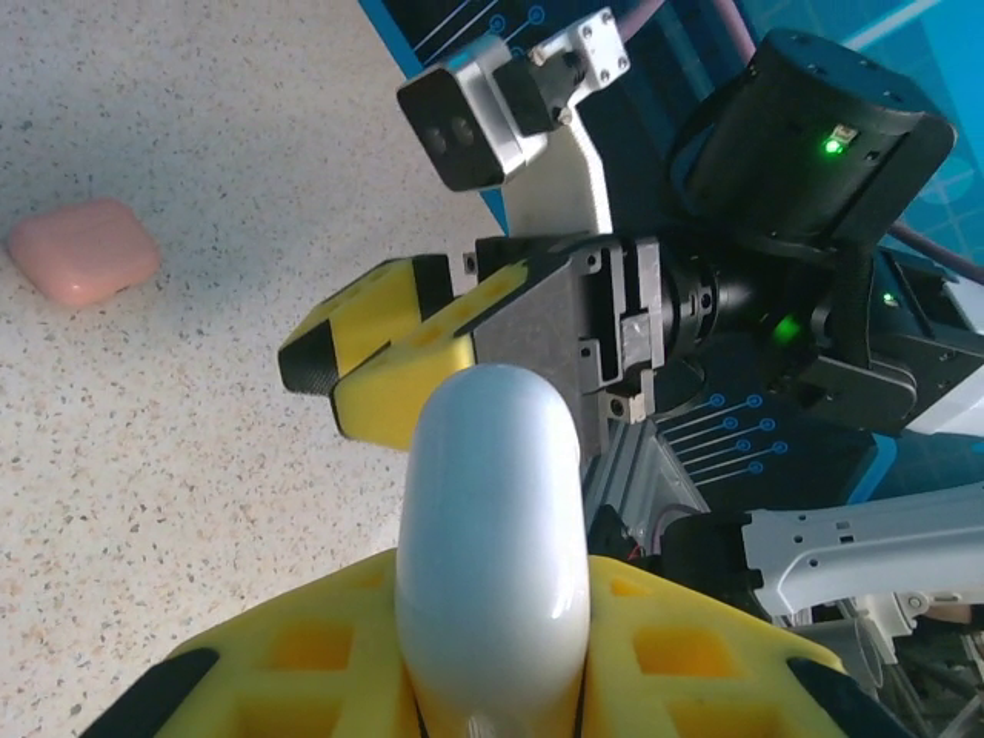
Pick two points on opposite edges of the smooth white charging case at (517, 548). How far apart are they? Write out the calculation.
Real size ≈ 2.0 cm
Edge pixels: (397, 548), (585, 548)
Size in pixels = 585 − 397 = 188 px
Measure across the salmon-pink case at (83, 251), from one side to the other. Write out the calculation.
Real size ≈ 4.7 cm
Edge pixels: (70, 204), (99, 302)
Size in pixels = √((99 − 70)² + (302 − 204)²) = 102 px
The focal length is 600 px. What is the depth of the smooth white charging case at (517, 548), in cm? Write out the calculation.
Depth = focal length × real size / size in pixels = 600 × 2.0 / 188 = 6.4 cm
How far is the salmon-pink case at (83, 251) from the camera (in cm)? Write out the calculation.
Depth = focal length × real size / size in pixels = 600 × 4.7 / 102 = 27.6 cm
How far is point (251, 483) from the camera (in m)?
0.319
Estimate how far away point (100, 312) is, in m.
0.291
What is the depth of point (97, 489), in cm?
26.2
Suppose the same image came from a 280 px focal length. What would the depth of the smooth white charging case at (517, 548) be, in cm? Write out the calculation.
Depth = focal length × real size / size in pixels = 280 × 2.0 / 188 = 3.0 cm
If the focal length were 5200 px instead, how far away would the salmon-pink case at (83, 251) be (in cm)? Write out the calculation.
Depth = focal length × real size / size in pixels = 5200 × 4.7 / 102 = 239.6 cm
